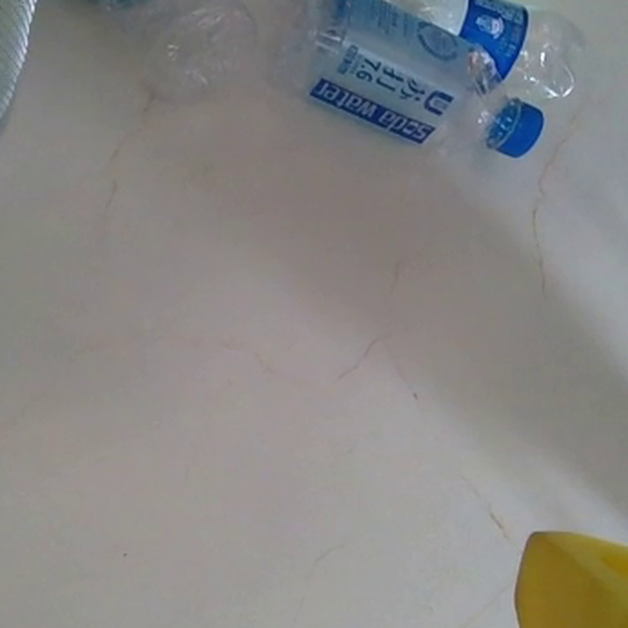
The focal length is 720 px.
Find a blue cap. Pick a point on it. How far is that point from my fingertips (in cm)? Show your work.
Where the fingertips would meet: pixel (234, 571), depth ~ 9.4 cm
Blue cap: pixel (518, 126), depth ~ 42.5 cm
Forward = object depth - fingertip depth = 42.5 - 9.4 = 33.1 cm
Right of the fingertips ~ 17.5 cm
Down from the fingertips ~ -14.2 cm
Straight-line distance = sqrt(forward**2 + right**2 + down**2) = sqrt(33.1**2 + 17.5**2 + (-14.2)**2) = 40.0 cm
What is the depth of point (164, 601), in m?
0.29
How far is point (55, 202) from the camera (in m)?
0.35
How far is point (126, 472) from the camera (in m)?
0.31
